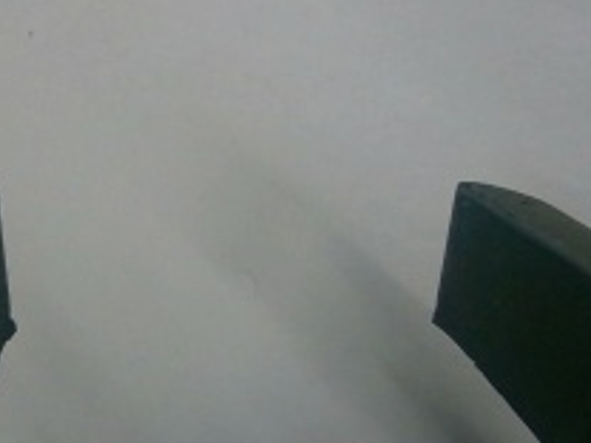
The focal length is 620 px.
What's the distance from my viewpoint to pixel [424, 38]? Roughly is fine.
16 centimetres

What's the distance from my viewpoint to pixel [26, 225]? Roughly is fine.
16 centimetres

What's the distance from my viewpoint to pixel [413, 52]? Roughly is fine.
16 centimetres

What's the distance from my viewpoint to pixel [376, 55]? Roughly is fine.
16 centimetres

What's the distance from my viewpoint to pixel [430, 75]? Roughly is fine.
16 centimetres

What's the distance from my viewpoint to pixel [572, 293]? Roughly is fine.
8 centimetres

